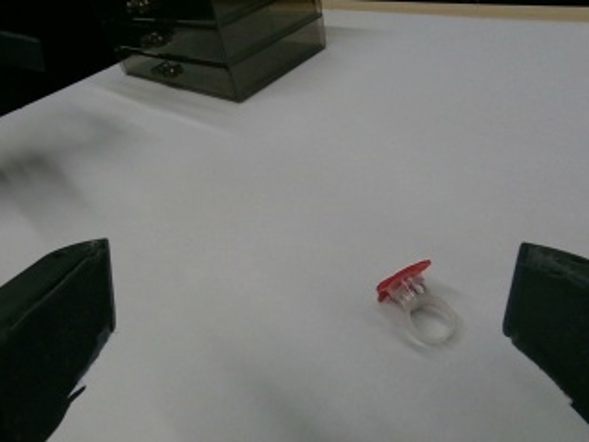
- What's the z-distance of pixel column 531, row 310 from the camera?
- Estimated at 0.078m.
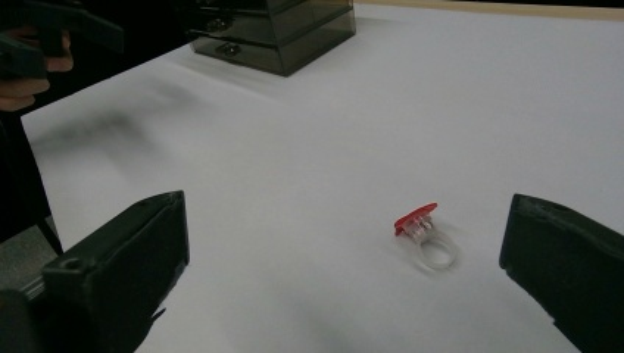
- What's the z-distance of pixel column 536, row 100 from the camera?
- Estimated at 0.242m.
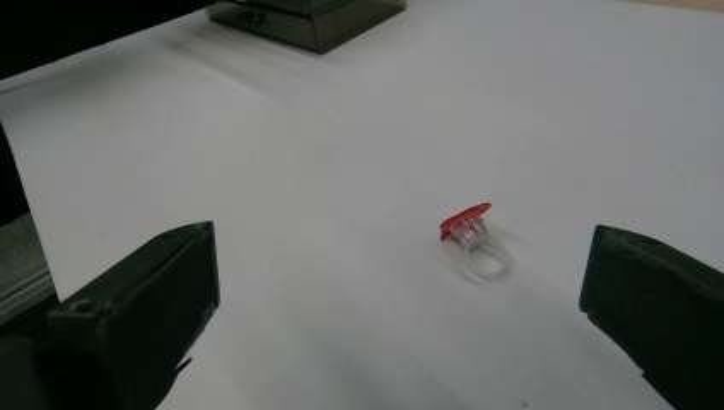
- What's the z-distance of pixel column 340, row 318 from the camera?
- Estimated at 0.166m.
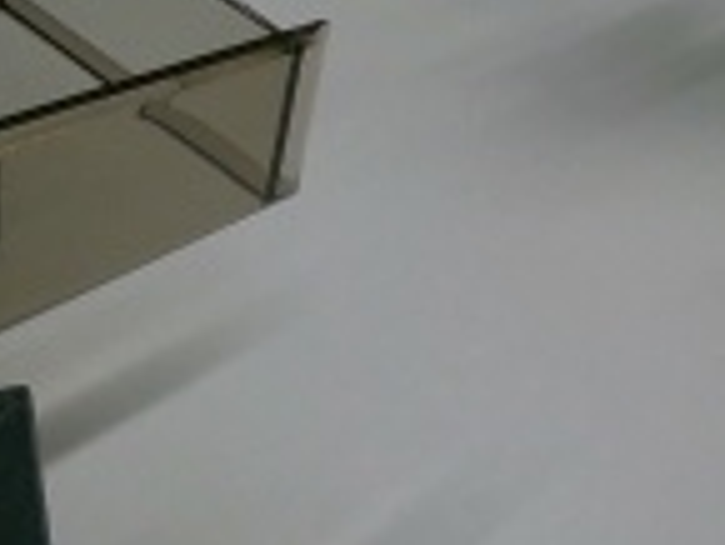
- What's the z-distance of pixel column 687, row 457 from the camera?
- Estimated at 0.239m.
